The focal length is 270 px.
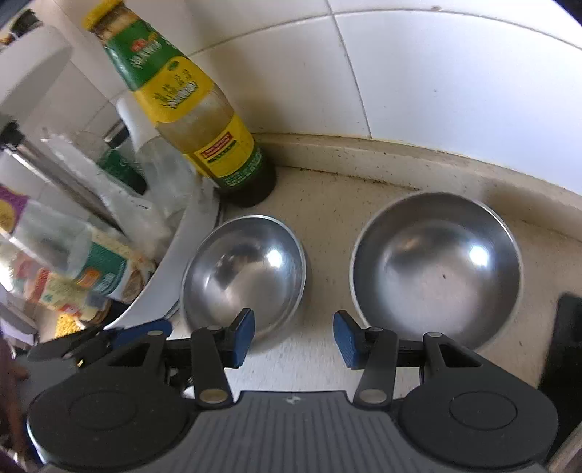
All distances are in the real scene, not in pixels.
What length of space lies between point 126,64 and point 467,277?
0.979 ft

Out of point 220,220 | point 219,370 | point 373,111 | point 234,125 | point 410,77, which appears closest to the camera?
point 219,370

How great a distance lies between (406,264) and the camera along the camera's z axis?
0.589 ft

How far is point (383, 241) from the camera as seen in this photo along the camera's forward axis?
0.574 feet

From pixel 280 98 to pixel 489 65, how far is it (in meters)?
0.187

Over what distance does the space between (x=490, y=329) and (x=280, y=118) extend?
26.2cm

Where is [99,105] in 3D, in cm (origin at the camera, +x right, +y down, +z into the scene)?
(-34.5, -26.1, 33.8)

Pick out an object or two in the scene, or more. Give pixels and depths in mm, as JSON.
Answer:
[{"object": "deeper bowl", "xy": [436, 265], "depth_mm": 174}, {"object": "wide bowl", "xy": [243, 276], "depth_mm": 229}]

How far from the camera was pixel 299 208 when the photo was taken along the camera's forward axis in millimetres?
278

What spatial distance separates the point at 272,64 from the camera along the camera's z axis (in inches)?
7.58

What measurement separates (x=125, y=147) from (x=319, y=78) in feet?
0.967

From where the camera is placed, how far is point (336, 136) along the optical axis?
247 mm

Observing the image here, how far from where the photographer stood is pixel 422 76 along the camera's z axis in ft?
0.471

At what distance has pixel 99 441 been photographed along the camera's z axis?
0.033 meters

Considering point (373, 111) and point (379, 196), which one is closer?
point (373, 111)

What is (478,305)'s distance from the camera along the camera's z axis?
147 millimetres

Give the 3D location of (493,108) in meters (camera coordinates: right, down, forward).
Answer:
(0.140, -0.100, 0.131)

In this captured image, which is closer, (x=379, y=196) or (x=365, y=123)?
(x=365, y=123)
